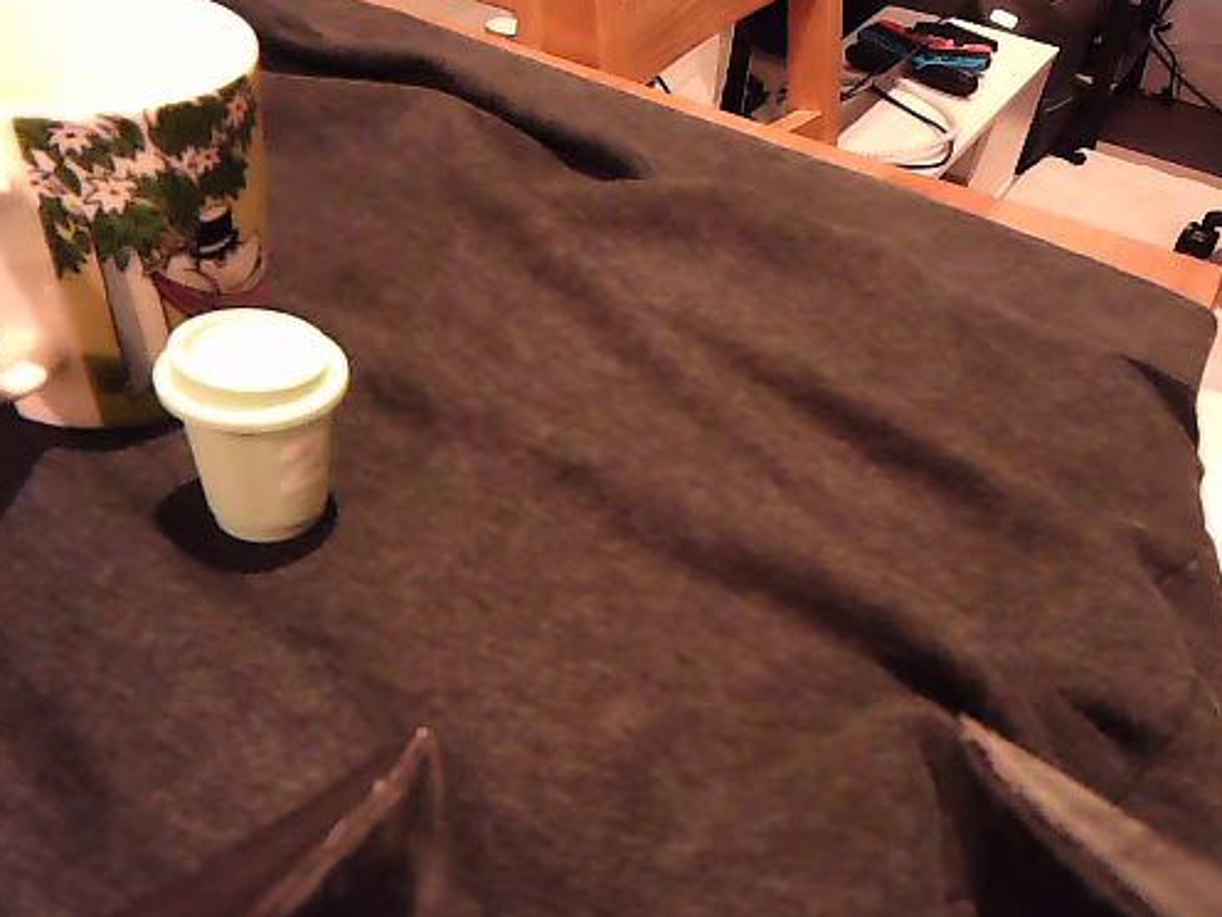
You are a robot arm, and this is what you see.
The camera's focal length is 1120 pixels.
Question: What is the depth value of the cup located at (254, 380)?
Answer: 22.1 centimeters

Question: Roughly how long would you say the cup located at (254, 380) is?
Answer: 4.8 centimeters

